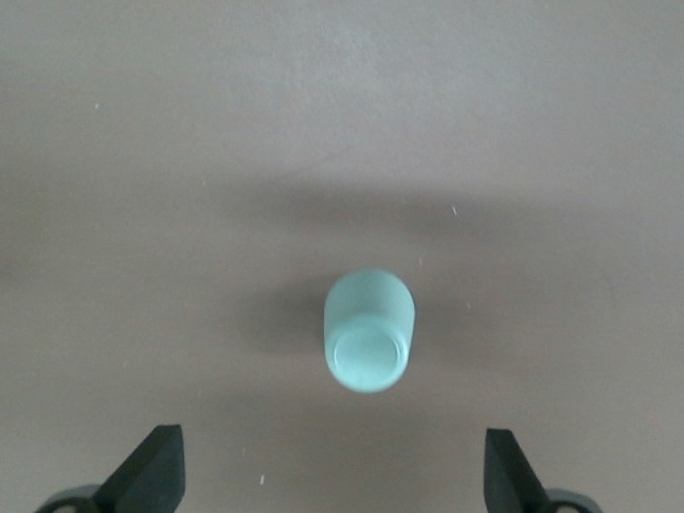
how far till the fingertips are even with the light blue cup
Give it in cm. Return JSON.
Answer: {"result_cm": 18.4}
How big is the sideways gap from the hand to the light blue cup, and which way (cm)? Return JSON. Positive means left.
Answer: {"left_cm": -0.9}
